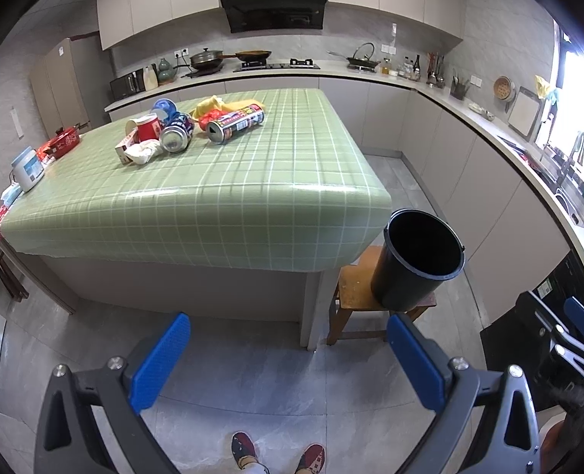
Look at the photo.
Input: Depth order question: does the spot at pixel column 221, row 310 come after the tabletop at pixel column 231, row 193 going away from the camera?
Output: yes
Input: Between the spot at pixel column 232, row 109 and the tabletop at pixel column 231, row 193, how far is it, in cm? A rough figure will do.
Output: 31 centimeters
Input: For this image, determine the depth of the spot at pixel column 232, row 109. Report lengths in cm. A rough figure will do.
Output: 50 centimeters
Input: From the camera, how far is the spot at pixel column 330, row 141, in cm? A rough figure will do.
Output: 44 centimeters
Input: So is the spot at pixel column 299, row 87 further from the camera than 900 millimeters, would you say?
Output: yes
